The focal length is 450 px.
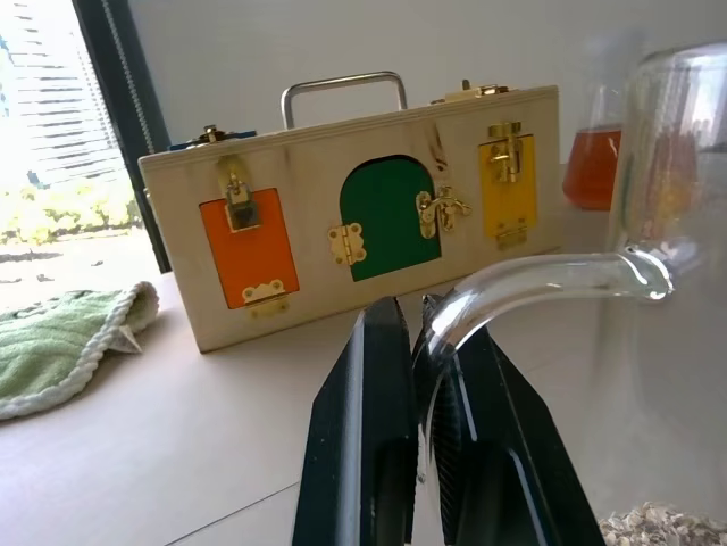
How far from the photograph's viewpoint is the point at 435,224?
0.32 metres

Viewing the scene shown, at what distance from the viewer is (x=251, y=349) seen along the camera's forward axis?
0.932 feet

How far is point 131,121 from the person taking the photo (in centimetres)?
61.8

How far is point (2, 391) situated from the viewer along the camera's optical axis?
0.25 meters

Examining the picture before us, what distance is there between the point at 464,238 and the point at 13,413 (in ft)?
1.00

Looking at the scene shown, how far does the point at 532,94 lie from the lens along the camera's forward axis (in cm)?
31.5

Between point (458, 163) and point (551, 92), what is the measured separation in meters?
0.09

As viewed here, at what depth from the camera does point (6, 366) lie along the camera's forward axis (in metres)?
0.27

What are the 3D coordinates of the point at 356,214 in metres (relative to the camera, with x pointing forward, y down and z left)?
(0.296, -0.039, 0.005)

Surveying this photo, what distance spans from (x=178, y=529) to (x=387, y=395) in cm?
14.7

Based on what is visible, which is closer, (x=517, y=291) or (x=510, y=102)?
(x=517, y=291)

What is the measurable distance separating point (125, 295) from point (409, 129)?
9.36 inches

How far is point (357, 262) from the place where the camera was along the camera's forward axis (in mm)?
306

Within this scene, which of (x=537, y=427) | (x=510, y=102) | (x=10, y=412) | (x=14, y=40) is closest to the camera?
(x=537, y=427)

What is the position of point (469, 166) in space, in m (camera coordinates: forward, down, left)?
(0.315, -0.076, -0.074)

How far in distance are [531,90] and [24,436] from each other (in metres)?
0.38

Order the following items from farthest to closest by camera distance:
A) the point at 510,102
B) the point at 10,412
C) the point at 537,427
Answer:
the point at 510,102, the point at 10,412, the point at 537,427

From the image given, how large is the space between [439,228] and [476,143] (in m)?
0.06

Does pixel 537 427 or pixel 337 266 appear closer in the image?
pixel 537 427

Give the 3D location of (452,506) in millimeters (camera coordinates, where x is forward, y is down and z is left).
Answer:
(66, 35, -13)

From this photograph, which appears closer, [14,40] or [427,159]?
[427,159]

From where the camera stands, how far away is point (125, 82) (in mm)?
599

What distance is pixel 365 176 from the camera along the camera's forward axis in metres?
0.29
